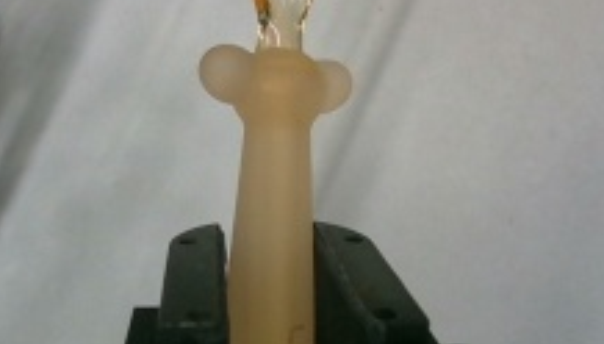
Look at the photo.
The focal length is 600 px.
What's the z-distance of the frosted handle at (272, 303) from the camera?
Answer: 87mm
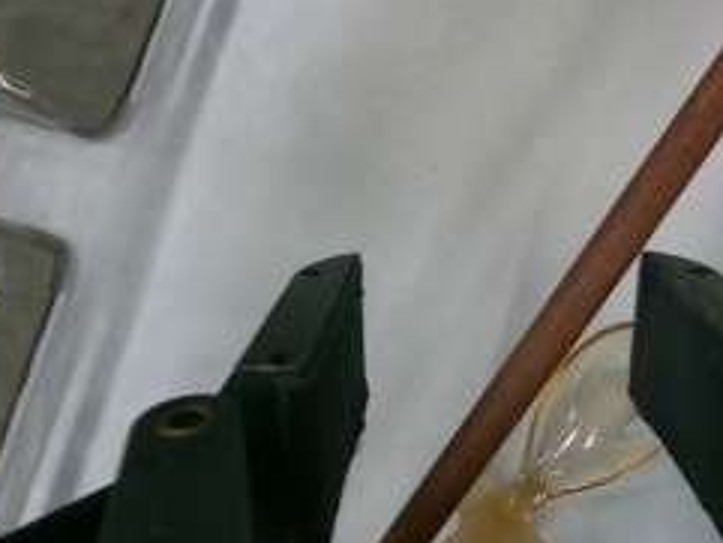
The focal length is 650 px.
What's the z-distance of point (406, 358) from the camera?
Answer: 160mm
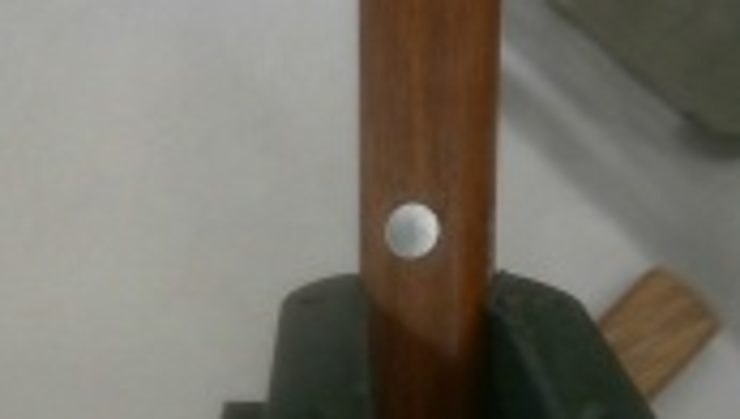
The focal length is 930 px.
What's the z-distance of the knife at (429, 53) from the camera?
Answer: 82mm
